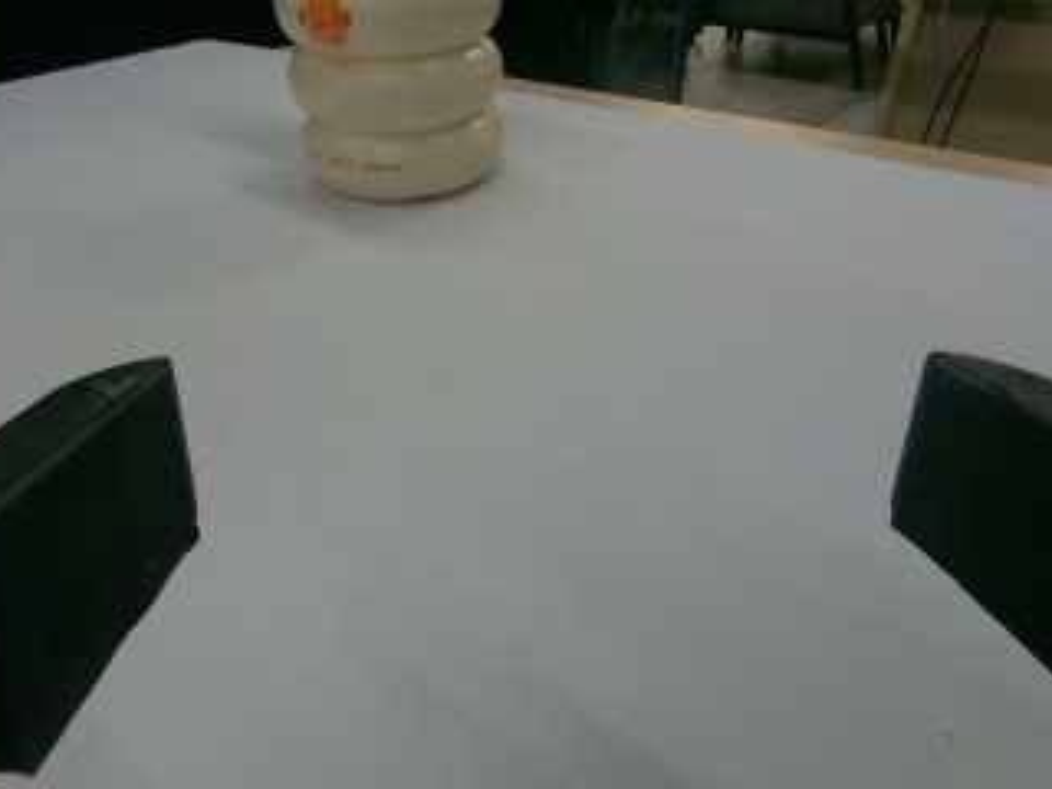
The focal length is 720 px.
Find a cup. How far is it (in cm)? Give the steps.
Pixel: (399, 100)
Endpoints: (297, 100), (494, 100)
Size in the image = 494 − 297 = 197 px
Actual size ≈ 9.2 cm
Distance from the camera = focal length × actual size / size in the image = 720 × 9.2 / 197 = 33.6 cm
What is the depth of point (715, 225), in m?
0.317
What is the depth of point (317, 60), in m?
0.315
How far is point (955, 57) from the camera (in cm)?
126.0
